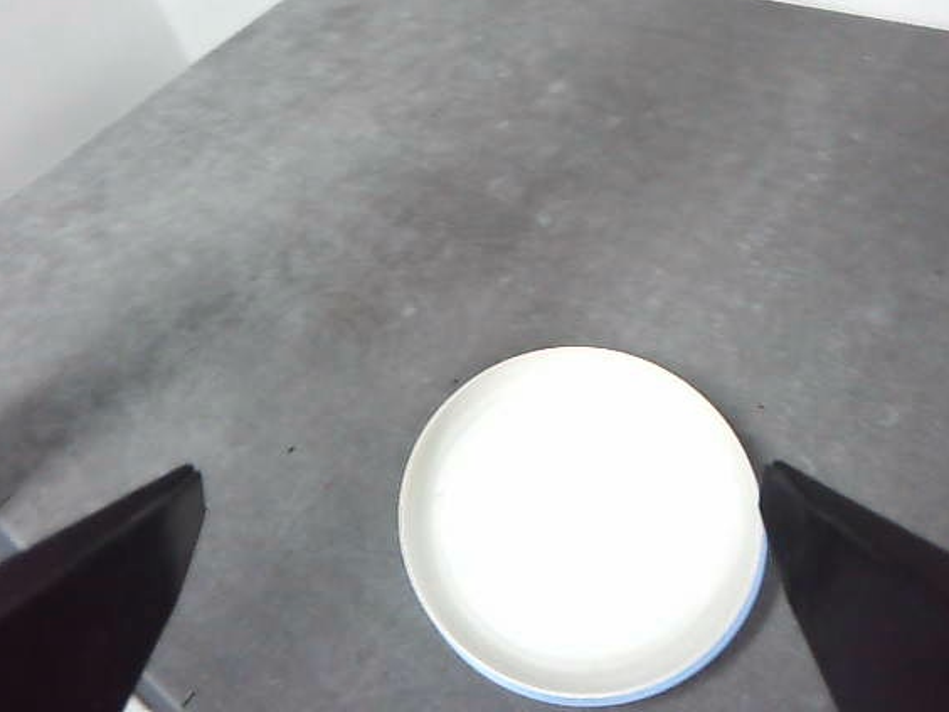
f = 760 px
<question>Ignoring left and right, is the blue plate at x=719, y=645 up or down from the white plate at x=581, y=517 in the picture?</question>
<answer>down</answer>
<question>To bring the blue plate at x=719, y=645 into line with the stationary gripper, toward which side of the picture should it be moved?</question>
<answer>left</answer>
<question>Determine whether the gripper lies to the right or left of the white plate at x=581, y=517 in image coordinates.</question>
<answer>left</answer>
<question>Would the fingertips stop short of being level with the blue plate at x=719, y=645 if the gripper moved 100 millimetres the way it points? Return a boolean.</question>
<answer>true</answer>
